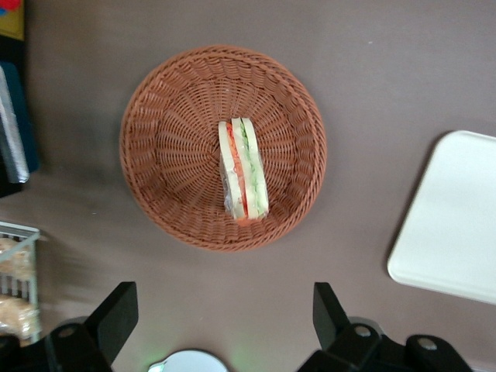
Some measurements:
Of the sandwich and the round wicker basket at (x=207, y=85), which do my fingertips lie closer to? the sandwich
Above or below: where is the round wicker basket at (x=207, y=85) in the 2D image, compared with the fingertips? above
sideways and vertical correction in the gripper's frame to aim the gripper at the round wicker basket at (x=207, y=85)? left 4.9 cm and up 15.7 cm
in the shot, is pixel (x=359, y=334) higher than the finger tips no
